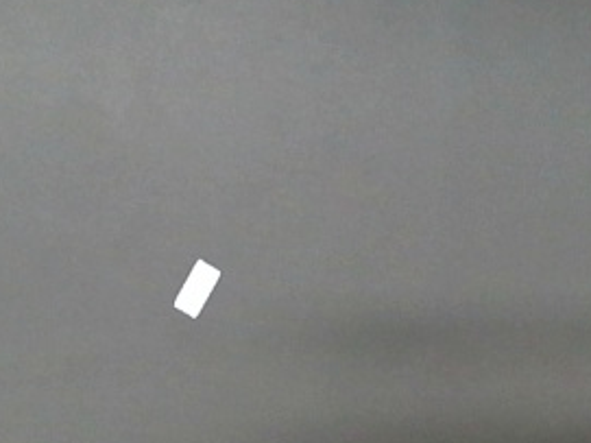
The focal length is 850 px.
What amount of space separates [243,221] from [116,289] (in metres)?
0.096

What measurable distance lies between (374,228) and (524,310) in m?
0.118

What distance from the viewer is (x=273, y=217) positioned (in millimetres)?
559

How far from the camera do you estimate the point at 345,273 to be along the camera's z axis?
1.851 feet

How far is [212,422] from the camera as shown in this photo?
0.576 metres

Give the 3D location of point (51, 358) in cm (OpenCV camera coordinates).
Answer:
(-16.7, 9.4, 56.7)

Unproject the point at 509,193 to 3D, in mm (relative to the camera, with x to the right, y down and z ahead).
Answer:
(139, -17, 560)

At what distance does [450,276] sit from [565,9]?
17.9cm

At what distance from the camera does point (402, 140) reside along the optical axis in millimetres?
554

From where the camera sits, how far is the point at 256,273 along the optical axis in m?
0.563

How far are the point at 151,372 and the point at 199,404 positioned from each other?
0.132 feet

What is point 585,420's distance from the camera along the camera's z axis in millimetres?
585

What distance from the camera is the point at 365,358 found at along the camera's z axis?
1.878 feet

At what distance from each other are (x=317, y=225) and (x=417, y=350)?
0.360 ft

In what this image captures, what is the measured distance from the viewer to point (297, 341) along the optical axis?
1.871ft

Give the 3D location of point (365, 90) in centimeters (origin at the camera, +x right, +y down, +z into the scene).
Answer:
(4.4, -8.1, 54.9)

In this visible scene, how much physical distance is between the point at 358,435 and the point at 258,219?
0.167 m

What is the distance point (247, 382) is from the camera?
573mm
